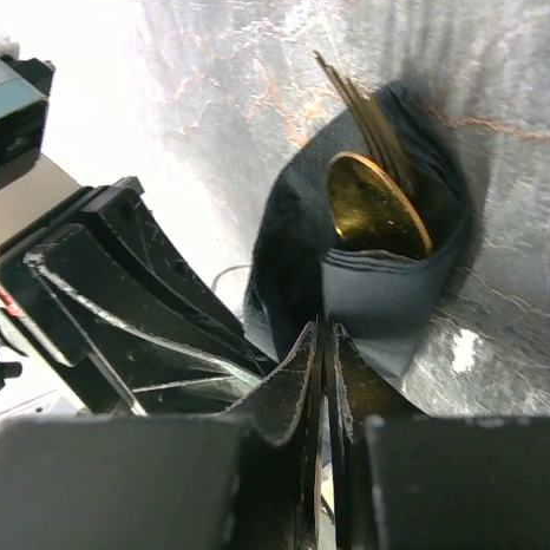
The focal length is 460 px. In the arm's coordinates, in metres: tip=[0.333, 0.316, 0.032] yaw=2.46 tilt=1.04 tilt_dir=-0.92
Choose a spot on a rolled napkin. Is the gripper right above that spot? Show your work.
Rolled napkin: at (388, 301)
Going straight down, the gripper lands at: (379, 308)
Error right in the picture ≈ 0.022 m
Error up in the picture ≈ 0.028 m
Picture right, in the arm's axes = (cos(yaw), sin(yaw)) = (cos(2.46), sin(2.46)) = (-0.777, 0.630)
Picture up, in the arm's axes = (-sin(yaw), cos(yaw)) = (-0.630, -0.777)
Move = error right · picture right + error up · picture up = 0.022 · (-0.777, 0.630) + 0.028 · (-0.630, -0.777) = (-0.035, -0.008) m
New position = tip + move = (0.333, 0.316) + (-0.035, -0.008) = (0.298, 0.308) m
Length of the move = √((-0.035)² + (-0.008)²) = 0.036 m
Lined up (within 0.02 m)? 0.036 ≥ 0.02, so no
